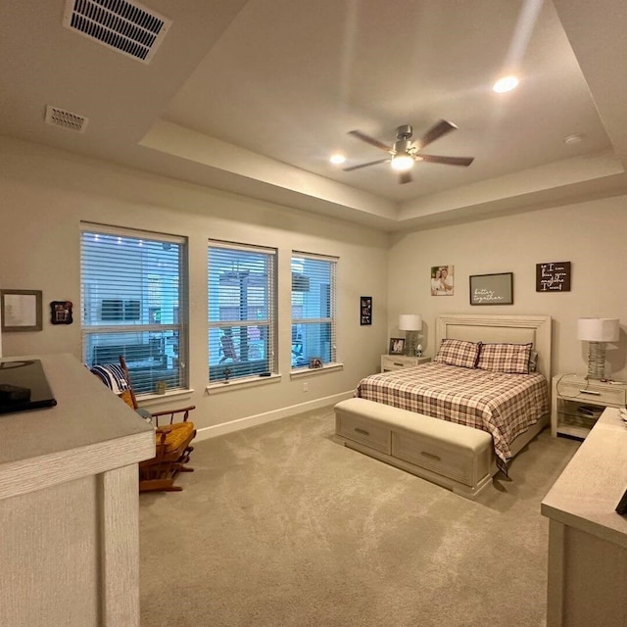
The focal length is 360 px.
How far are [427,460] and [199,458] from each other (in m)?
1.97

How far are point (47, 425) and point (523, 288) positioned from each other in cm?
487

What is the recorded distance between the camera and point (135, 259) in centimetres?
329

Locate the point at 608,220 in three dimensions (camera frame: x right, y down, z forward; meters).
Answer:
(3.17, -0.99, 3.81)

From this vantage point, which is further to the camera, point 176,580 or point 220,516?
point 220,516

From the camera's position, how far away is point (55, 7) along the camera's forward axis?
4.85ft

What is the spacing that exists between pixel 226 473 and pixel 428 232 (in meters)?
4.22

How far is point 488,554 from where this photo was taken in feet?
6.53

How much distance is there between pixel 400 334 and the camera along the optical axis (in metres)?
5.70

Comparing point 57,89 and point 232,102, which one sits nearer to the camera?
point 57,89

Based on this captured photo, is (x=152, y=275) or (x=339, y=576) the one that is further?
(x=152, y=275)

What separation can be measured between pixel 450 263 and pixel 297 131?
301 cm

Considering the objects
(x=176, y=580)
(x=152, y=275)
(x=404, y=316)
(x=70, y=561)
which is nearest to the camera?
(x=70, y=561)

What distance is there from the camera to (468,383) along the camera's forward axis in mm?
3557

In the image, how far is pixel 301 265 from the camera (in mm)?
4641

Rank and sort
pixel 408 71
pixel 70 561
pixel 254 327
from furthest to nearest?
pixel 254 327
pixel 408 71
pixel 70 561

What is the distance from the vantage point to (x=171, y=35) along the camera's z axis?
164cm

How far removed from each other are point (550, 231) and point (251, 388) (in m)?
3.94

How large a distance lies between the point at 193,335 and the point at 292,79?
2.41 meters

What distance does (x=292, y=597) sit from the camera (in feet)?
5.65

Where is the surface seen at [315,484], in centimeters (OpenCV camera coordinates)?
(2, 132, 275)

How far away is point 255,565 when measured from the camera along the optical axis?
1.92 meters

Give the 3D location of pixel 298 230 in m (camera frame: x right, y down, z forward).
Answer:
(-0.19, -1.04, 4.47)
